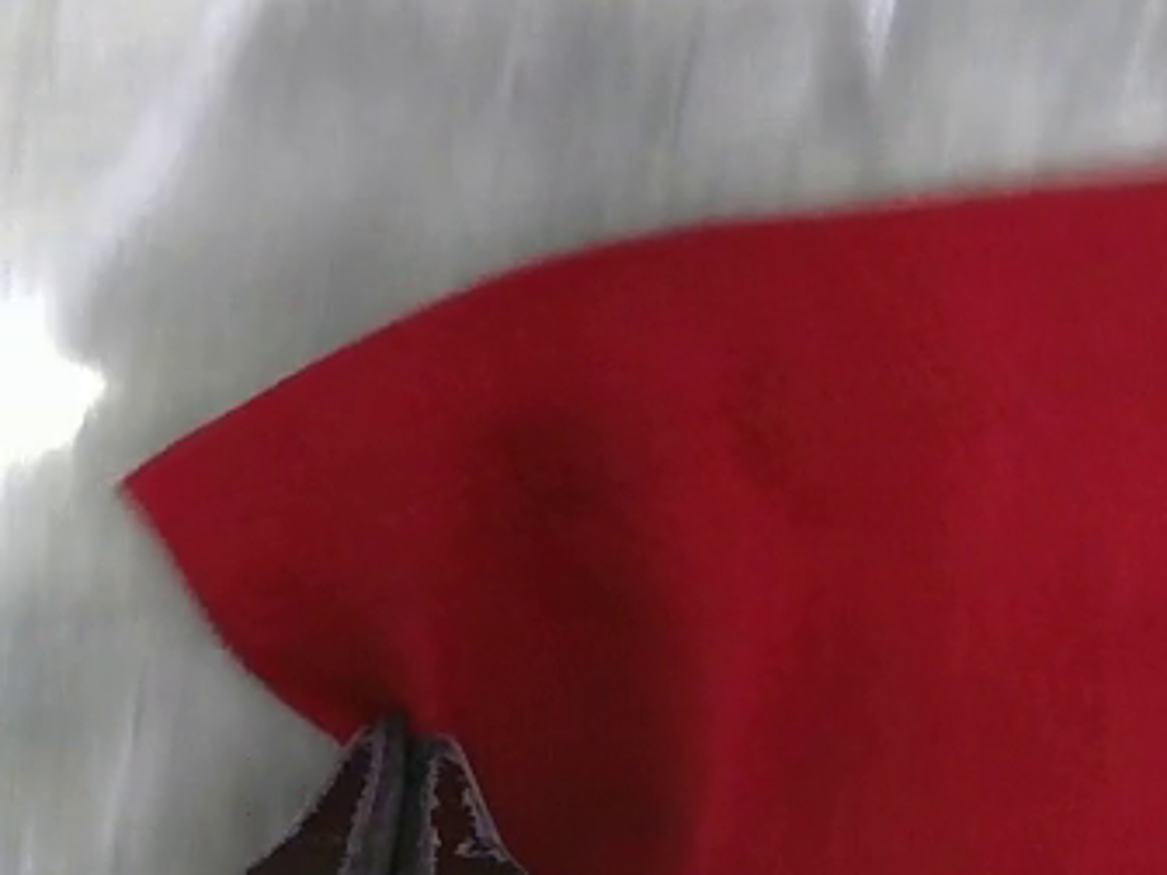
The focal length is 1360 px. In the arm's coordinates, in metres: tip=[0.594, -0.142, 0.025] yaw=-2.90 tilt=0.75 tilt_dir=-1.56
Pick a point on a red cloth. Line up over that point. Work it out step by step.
Red cloth: pixel (1022, 609)
Going straight down, the gripper lands at: (410, 758)
Offset right in the picture ≈ 0.073 m
Offset up in the picture ≈ 0.015 m
Picture right, in the arm's axes = (cos(yaw), sin(yaw)) = (cos(-2.90), sin(-2.90)) = (-0.971, -0.239)
Picture up, in the arm's axes = (-sin(yaw), cos(yaw)) = (0.239, -0.971)
Move = offset right · picture right + offset up · picture up = 0.073 · (-0.971, -0.239) + 0.015 · (0.239, -0.971) = (-0.067, -0.032) m
New position = tip + move = (0.594, -0.142) + (-0.067, -0.032) = (0.527, -0.174) m
Distance to move = √((-0.067)² + (-0.032)²) = 0.074 m
Lined up to begin with (within 0.02 m)? 0.074 ≥ 0.02, so no
